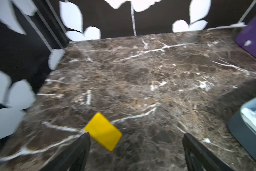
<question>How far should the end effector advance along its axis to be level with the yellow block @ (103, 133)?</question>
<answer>3.9cm</answer>
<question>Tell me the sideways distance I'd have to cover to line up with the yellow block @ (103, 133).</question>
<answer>4.8cm to the left</answer>
